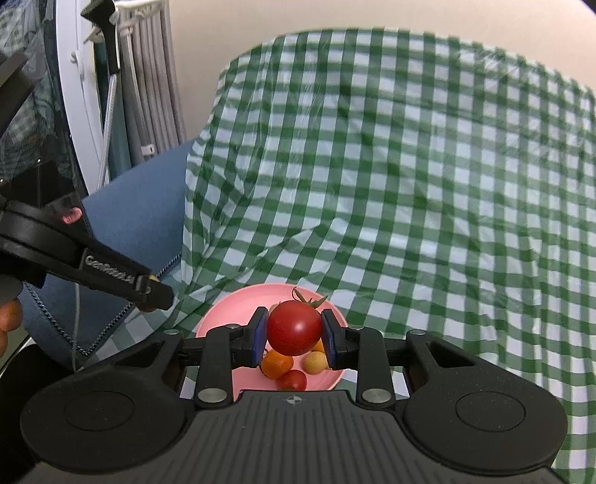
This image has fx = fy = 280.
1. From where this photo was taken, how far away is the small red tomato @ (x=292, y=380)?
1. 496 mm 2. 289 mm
2. 289 mm
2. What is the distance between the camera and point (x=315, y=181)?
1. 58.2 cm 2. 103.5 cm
1. 58.2 cm
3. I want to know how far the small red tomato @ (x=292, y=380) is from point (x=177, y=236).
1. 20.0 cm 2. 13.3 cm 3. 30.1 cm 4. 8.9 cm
3. 30.1 cm
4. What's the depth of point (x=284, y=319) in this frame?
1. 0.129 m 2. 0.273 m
1. 0.129 m
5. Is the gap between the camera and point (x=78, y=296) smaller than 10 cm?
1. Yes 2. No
2. No
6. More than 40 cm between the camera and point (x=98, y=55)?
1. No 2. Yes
2. Yes
